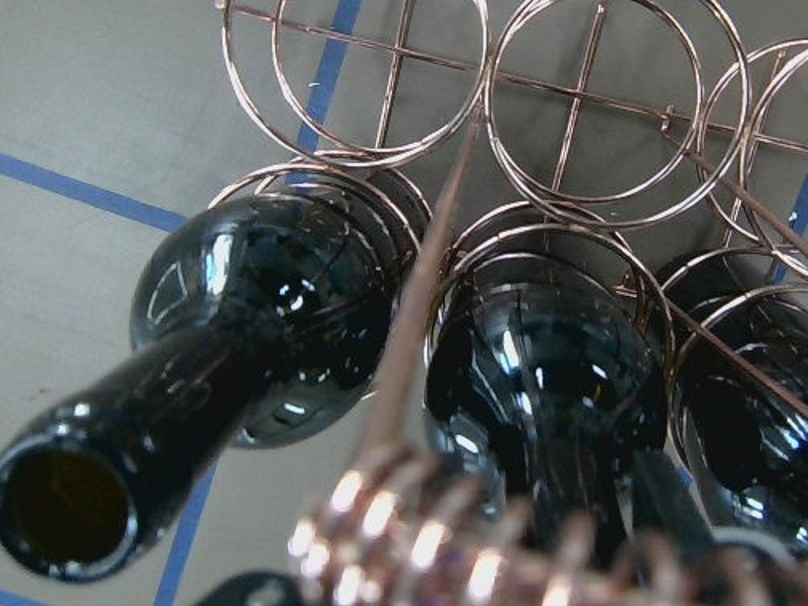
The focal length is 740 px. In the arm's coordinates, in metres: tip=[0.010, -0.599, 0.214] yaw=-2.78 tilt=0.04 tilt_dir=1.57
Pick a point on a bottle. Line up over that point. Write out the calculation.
Bottle: pixel (261, 304)
Where the gripper would land: (523, 287)
Offset right in the picture ≈ -0.066 m
Offset up in the picture ≈ 0.039 m, ignoring height (the point only appears below the landing spot because of the viewpoint)
Picture right, in the arm's axes = (cos(yaw), sin(yaw)) = (cos(-2.78), sin(-2.78)) = (-0.935, -0.354)
Picture up, in the arm's axes = (-sin(yaw), cos(yaw)) = (0.354, -0.935)
Move = offset right * picture right + offset up * picture up = -0.066 * (-0.935, -0.354) + 0.039 * (0.354, -0.935) = (0.076, -0.013) m
Target = tip + move = (0.010, -0.599) + (0.076, -0.013) = (0.086, -0.612) m
Length of the move = sqrt(0.076^2 + (-0.013)^2) = 0.077 m
Already lined up (within 0.02 m)? 0.077 >= 0.02, so no
